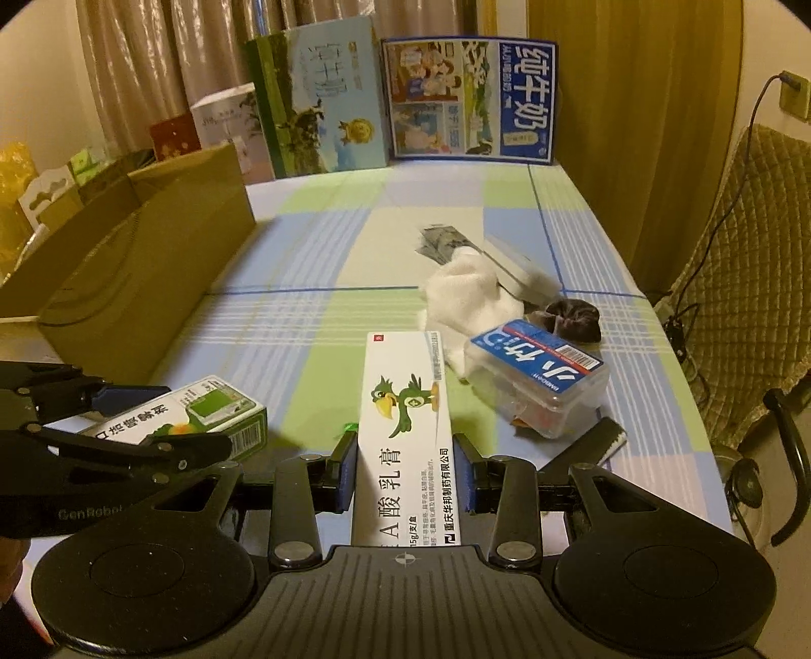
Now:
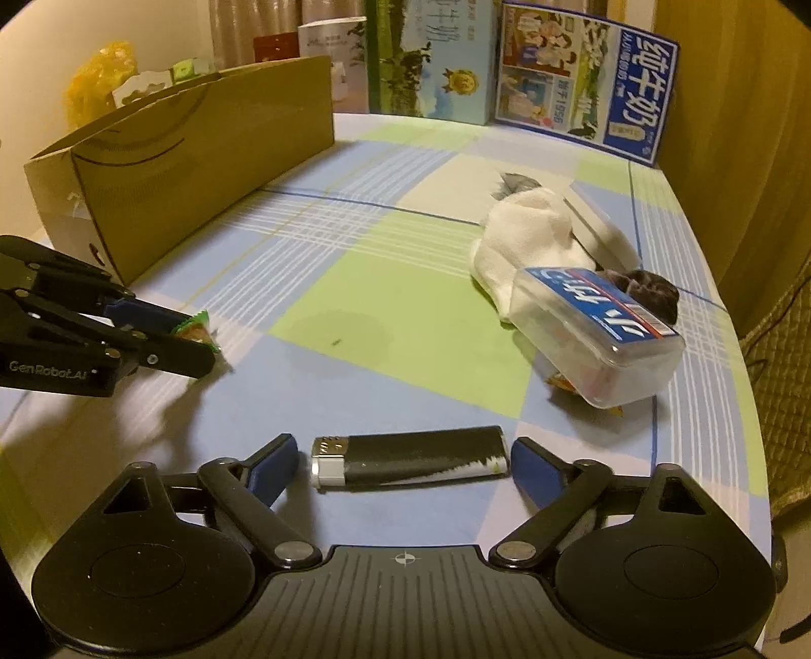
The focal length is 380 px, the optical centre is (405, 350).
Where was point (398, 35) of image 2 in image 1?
[288, 98]
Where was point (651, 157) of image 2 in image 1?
[548, 156]
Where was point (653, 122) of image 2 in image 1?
[543, 123]
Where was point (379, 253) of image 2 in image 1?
[340, 342]
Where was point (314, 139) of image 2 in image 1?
[239, 227]
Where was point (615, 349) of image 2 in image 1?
[555, 398]
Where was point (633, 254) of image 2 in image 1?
[554, 284]
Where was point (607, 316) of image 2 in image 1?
[544, 370]
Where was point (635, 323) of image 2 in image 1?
[566, 367]
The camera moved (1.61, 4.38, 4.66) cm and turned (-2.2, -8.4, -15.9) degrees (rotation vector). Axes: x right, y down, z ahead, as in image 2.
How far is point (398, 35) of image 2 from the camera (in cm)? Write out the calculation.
In image 1: (288, 98)
Lens distortion: too large to triangulate
Estimated depth ≈ 44.7 cm
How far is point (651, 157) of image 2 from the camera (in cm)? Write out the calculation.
In image 1: (548, 156)
Lens distortion: too large to triangulate
Estimated depth ≈ 44.8 cm
